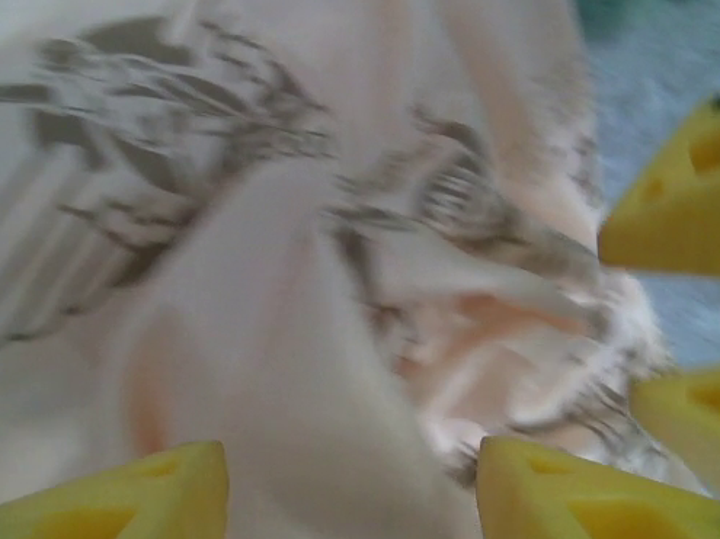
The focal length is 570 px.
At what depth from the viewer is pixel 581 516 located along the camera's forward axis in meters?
0.071

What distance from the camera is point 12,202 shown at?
0.465 feet

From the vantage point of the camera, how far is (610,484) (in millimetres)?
74

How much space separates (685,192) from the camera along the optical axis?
11.5 centimetres

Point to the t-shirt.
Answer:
(234, 272)

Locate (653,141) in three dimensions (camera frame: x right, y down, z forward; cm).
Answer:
(15.5, -6.8, 30.3)

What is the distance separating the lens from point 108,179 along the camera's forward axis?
0.155m

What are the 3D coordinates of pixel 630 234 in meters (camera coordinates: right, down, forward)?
(0.059, -0.008, 0.126)

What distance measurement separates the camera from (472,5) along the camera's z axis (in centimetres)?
24.1

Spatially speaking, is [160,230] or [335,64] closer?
[160,230]

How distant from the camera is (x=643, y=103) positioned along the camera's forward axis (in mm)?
303

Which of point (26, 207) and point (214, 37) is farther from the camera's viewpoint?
point (214, 37)

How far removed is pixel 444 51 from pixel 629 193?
0.126m

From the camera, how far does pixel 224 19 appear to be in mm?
179

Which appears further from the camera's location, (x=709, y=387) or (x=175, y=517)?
(x=709, y=387)

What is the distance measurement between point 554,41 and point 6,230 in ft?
0.795

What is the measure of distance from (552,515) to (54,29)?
0.165m

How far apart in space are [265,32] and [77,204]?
0.084m
